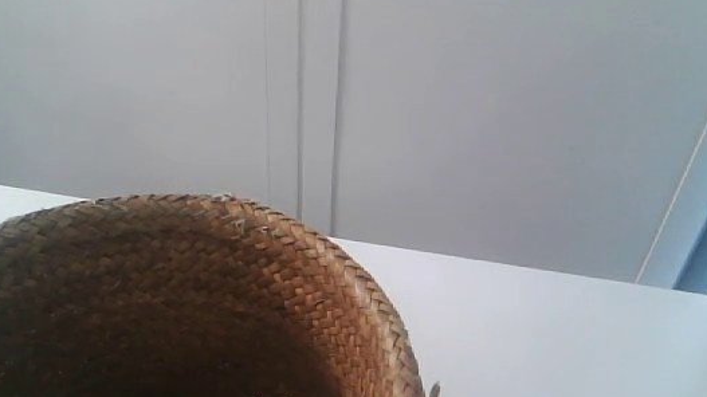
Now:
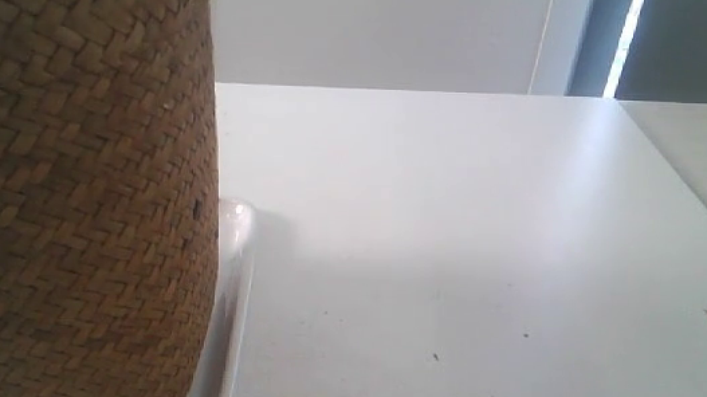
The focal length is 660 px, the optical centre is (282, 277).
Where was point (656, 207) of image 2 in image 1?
out of view
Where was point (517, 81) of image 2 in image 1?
[664, 191]
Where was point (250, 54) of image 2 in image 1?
[382, 147]
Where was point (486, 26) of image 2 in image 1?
[637, 138]
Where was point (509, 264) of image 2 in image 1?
out of view
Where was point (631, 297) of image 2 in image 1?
out of view
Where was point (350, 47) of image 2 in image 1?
[486, 147]
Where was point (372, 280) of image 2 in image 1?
out of view
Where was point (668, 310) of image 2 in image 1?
out of view
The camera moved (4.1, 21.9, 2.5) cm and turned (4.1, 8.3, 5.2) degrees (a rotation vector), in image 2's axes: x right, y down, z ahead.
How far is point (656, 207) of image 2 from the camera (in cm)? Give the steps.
Same point in image 1: out of view, so can't triangulate
Depth ≈ 49.4 cm
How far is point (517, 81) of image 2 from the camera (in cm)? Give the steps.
Same point in image 1: (664, 191)
Lens distortion: small
Without the rotation = (664, 191) rotated by (-4.1, -8.3, -5.2) degrees = (537, 215)
Disparity in y = 215 − 81 = 134 px
Pixels from centre = 215 − 277 = -62 px
Depth = (focal length × move down − pixels from centre × move ahead) ÷ disparity = (660 × 21.9 − (-62) × 2.5) ÷ 134 = (14454 − (-155)) ÷ 134 = 14609 ÷ 134 = 109.0 cm
